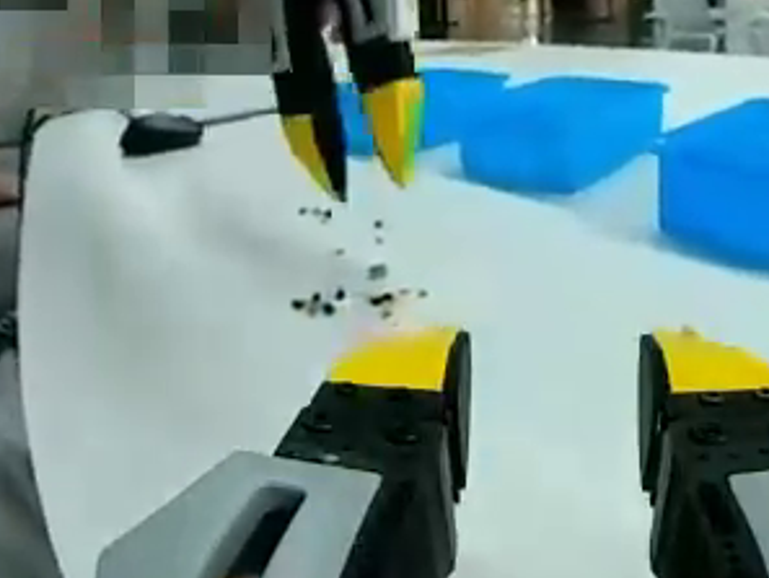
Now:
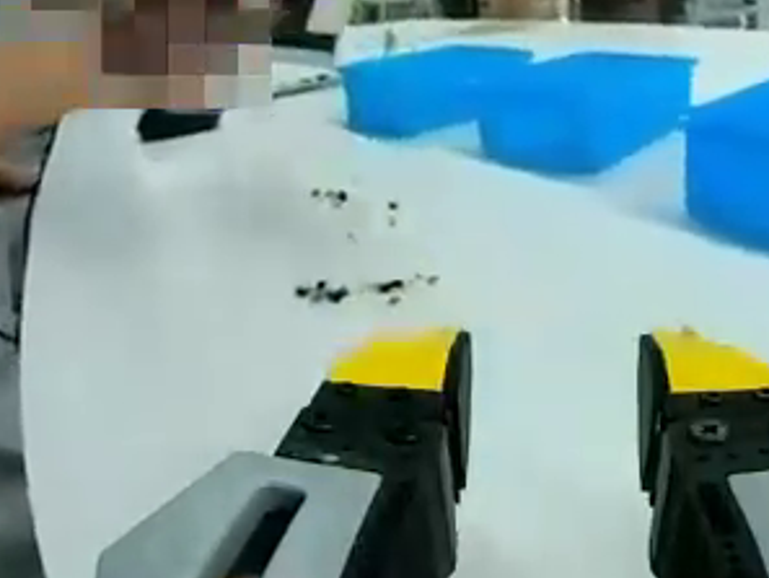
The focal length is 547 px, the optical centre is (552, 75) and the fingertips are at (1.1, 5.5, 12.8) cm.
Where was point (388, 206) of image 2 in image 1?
[374, 225]
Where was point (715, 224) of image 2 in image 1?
[689, 242]
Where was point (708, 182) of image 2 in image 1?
[680, 203]
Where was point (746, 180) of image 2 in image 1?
[718, 201]
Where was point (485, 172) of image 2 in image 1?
[466, 192]
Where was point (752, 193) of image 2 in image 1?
[723, 213]
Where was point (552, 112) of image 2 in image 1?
[530, 135]
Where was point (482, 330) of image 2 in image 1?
[480, 331]
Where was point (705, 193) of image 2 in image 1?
[678, 213]
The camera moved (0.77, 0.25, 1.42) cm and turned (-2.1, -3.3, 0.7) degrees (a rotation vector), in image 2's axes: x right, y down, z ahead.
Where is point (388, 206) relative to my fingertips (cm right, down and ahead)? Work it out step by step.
In image 1: (374, 225)
Lens distortion: too large to triangulate
Depth ≈ 31.0 cm
Right of the camera ≈ -9.9 cm
Down from the camera ≈ 7.8 cm
Offset = (right, down, depth) - fingertips = (-9.9, 7.8, 31.0) - (1.1, 5.5, 12.8) = (-11.0, 2.3, 18.2) cm
Would closing now pinch that exact spot? no
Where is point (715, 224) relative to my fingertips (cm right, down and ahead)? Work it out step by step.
In image 1: (689, 242)
Lens distortion: small
Without the rotation = (689, 242) rotated by (2.1, 3.3, -0.7) degrees = (723, 221)
Disparity in x = 723 - 715 = 8 px, too small to triangulate
Depth ≈ 27.1 cm
Right of the camera ≈ 8.6 cm
Down from the camera ≈ 7.8 cm
Offset = (right, down, depth) - fingertips = (8.6, 7.8, 27.1) - (1.1, 5.5, 12.8) = (7.5, 2.3, 14.3) cm
Would closing now pinch that exact spot? no
